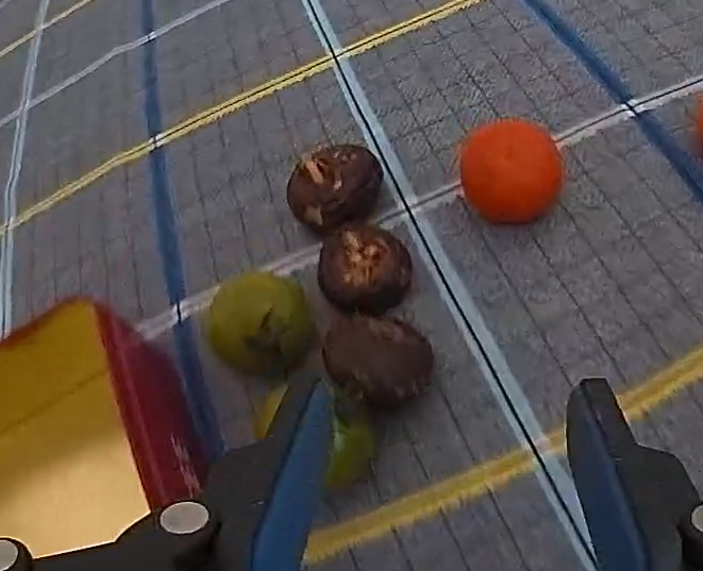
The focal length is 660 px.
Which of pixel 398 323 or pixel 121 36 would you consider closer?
pixel 398 323

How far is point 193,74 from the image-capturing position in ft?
1.15

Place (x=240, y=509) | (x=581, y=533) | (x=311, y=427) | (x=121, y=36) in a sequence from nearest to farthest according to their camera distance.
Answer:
(x=240, y=509)
(x=311, y=427)
(x=581, y=533)
(x=121, y=36)

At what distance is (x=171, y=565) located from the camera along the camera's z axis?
73 mm

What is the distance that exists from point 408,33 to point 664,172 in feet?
0.50

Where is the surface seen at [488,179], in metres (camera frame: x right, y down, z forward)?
(0.048, -0.037, 0.224)

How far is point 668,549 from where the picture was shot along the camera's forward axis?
0.07m

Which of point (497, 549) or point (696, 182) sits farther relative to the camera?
point (696, 182)

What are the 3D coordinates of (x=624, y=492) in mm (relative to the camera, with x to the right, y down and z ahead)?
(36, 29, 81)

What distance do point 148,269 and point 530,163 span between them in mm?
171

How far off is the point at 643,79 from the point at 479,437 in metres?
0.17

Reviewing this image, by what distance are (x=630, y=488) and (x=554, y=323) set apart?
0.460ft

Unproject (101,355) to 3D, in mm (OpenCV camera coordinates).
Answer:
(-101, 29, 249)

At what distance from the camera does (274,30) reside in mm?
349

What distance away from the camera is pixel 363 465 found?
0.667ft

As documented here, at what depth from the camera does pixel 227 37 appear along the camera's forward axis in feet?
1.18

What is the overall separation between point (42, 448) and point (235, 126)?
178 mm

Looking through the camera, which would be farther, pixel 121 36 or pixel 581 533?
pixel 121 36

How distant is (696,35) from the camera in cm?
25.9

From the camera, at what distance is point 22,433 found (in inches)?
10.27

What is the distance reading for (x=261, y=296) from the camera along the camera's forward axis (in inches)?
8.73

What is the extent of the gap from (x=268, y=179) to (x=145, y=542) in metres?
0.23

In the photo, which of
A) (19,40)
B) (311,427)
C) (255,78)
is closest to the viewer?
(311,427)
